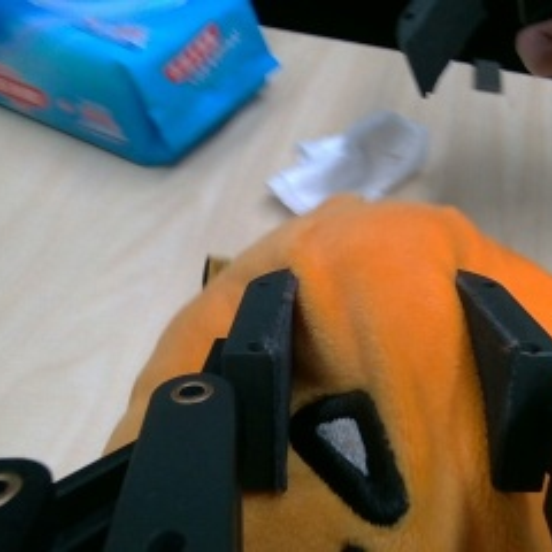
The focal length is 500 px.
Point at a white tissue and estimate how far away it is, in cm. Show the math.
Position in the image: (357, 162)
Endpoints: (279, 195), (426, 134)
Apparent size = √((426 − 279)² + (195 − 134)²) = 159 px
Real size ≈ 8.6 cm
Depth = focal length × real size ÷ apparent size = 500 × 8.6 ÷ 159 = 27.0 cm
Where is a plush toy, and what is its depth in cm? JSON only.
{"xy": [389, 491], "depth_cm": 8.2}
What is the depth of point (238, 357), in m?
0.072
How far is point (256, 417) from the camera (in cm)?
7.4
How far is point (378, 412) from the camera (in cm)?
8.8
